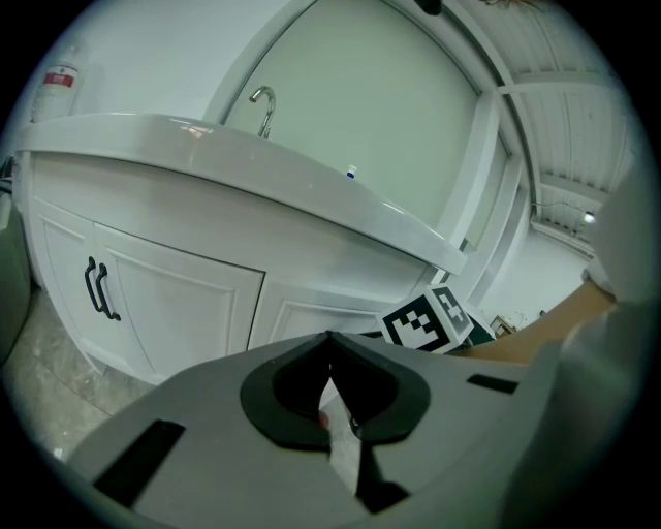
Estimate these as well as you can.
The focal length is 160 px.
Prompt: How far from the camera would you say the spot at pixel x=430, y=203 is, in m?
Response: 0.950 m

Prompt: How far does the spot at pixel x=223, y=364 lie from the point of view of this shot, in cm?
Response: 6.3 cm

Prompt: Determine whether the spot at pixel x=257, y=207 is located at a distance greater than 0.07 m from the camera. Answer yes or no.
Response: yes

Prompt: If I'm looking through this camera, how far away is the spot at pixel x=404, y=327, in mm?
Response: 141 mm

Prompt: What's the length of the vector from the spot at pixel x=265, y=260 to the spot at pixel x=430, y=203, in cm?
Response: 118.5 cm

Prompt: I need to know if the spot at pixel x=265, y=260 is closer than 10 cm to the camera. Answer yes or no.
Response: no

